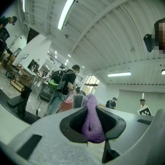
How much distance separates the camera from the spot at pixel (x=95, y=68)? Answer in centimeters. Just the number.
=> 320.7
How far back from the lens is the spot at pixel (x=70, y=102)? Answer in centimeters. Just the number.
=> 164.5
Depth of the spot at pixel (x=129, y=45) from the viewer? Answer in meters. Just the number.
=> 0.898
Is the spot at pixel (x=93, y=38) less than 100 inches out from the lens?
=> yes
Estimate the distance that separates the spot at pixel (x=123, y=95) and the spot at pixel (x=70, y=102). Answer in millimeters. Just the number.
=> 3702
